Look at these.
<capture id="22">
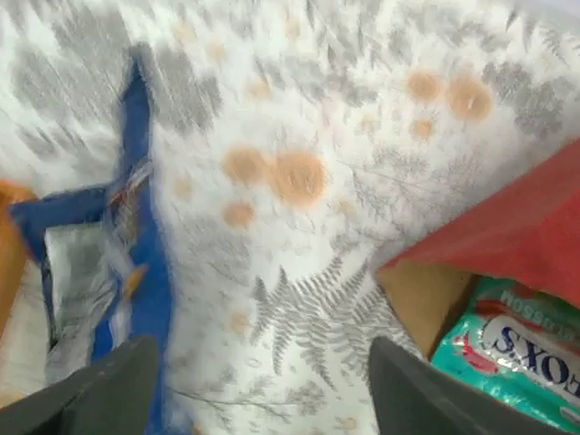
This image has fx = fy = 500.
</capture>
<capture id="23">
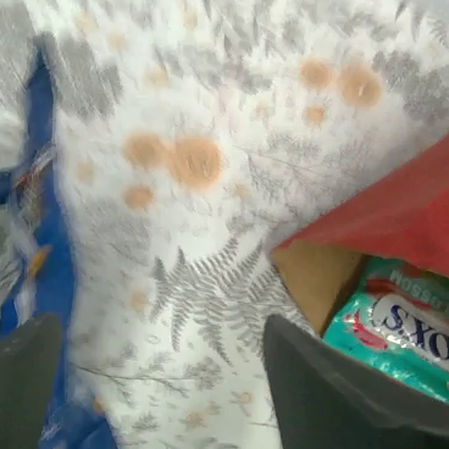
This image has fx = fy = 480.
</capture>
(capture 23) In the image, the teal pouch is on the right.
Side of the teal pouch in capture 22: right.
